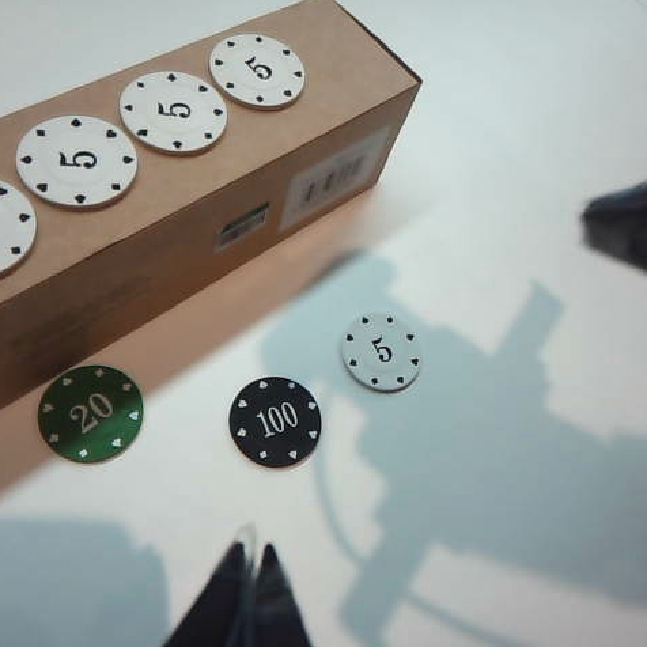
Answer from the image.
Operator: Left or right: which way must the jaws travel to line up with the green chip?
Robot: Left
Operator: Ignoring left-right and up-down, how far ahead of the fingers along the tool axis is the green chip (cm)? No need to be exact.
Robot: 13 cm
